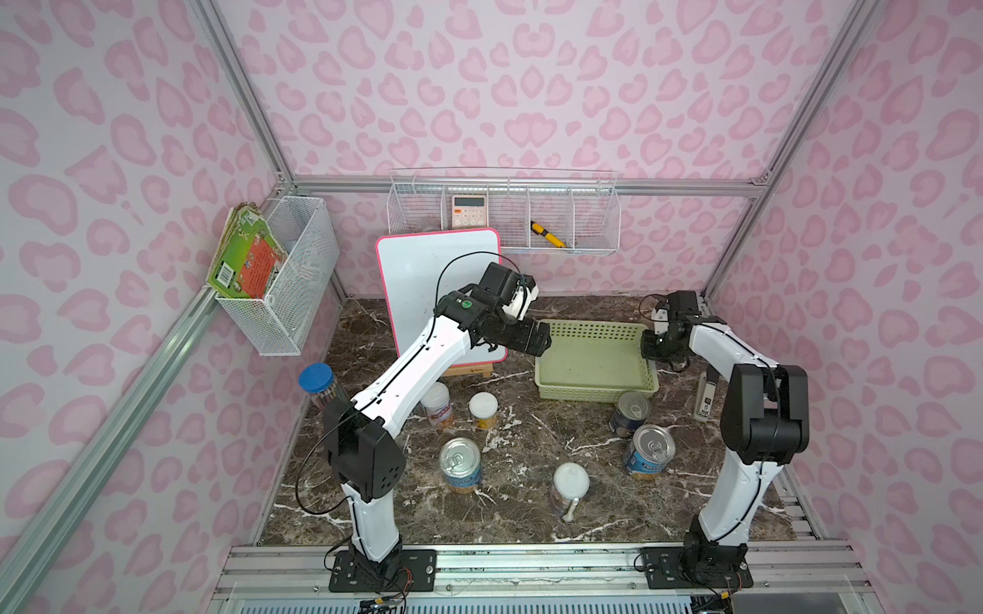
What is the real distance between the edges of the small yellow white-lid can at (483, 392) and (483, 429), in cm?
8.9
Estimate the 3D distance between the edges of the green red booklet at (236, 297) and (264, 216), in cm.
17.3
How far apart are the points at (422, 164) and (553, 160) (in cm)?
32.5
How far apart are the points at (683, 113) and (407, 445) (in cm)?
99.7
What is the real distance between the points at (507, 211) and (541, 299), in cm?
32.8
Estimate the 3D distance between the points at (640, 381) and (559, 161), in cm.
60.0
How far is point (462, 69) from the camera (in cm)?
80.2
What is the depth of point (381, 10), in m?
0.722
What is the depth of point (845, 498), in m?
0.786
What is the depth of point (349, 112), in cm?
86.0
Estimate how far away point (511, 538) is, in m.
0.789
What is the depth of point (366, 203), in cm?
103.0
